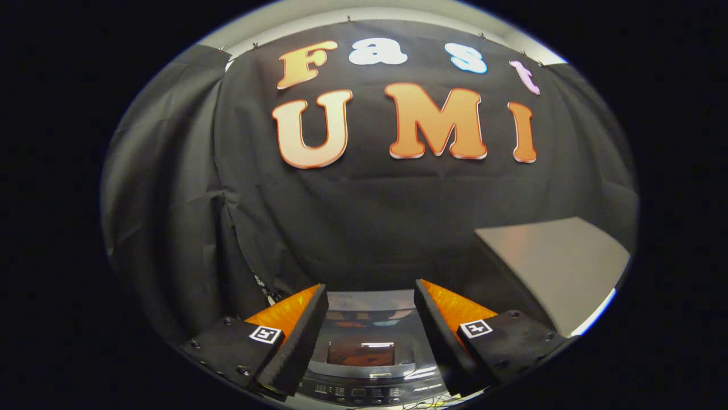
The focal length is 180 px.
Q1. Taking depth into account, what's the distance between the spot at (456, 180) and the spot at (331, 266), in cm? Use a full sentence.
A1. The actual distance between the spot at (456, 180) and the spot at (331, 266) is close to 64 centimeters.

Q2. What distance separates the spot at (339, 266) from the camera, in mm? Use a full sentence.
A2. The estimated depth of the spot at (339, 266) from the camera is 737 millimeters.

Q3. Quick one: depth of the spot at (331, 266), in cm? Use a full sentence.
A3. In camera coordinates, the spot at (331, 266) has a depth of 74 centimeters.

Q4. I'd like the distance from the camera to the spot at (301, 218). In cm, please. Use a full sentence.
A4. From where the picture was taken, the spot at (301, 218) is about 69 centimeters away.

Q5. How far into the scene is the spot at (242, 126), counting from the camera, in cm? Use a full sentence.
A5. The spot at (242, 126) lies at roughly 57 centimeters from the camera.

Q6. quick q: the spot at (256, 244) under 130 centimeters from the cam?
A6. Yes.

